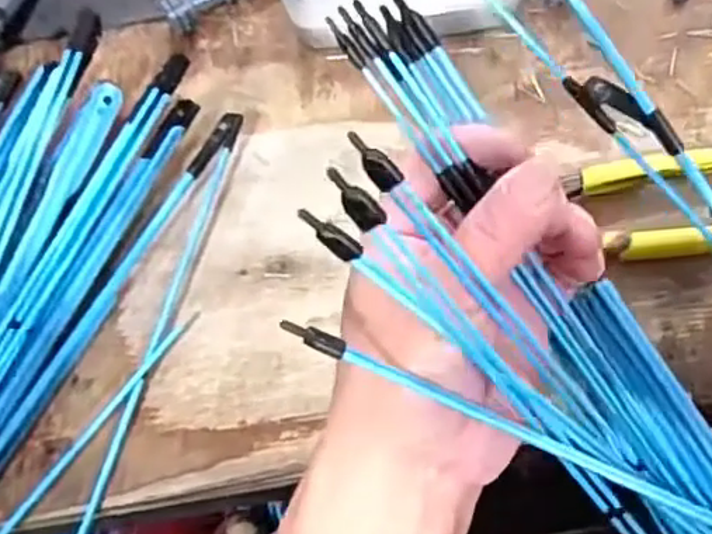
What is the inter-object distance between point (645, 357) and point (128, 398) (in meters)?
0.20

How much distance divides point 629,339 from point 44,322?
22.9cm

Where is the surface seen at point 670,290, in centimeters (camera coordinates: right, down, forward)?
(13.2, 1.0, 33.0)

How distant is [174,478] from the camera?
1.132 ft

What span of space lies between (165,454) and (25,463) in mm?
54

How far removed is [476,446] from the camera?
0.26 meters

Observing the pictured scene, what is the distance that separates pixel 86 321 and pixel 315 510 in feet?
0.52

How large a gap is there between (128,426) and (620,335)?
0.645 feet

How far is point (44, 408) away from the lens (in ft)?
1.20

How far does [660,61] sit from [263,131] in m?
0.19

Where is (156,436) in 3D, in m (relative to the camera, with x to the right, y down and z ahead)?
(-0.075, 0.065, 0.354)

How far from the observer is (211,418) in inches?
13.86

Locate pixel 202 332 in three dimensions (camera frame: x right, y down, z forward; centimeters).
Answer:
(-6.0, 2.6, 36.9)

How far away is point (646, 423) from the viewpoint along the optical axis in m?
0.29

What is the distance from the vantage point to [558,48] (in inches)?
15.30

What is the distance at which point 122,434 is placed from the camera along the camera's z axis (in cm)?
35.3

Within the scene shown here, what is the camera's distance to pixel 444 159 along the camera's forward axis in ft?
0.91

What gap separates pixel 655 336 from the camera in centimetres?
32.4
